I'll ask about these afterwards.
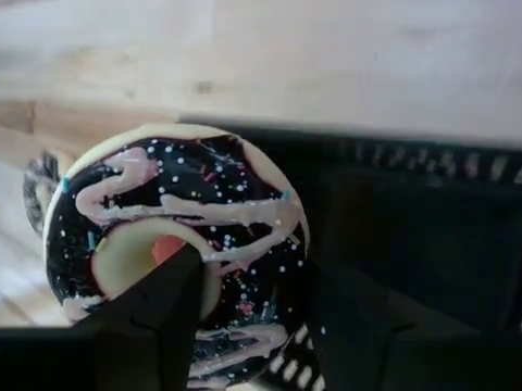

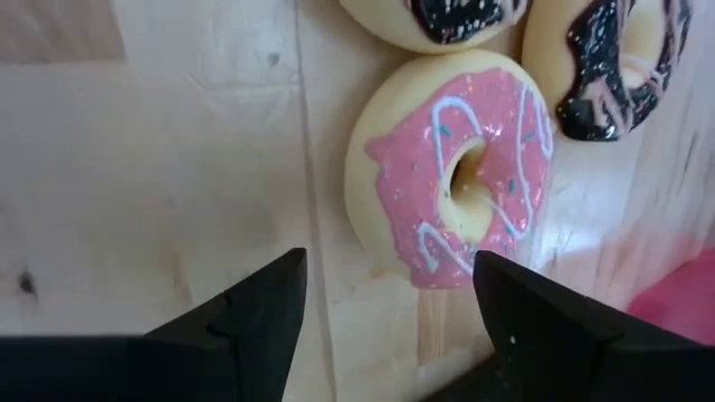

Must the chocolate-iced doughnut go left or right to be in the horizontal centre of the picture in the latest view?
left
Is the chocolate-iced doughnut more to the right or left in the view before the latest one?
left
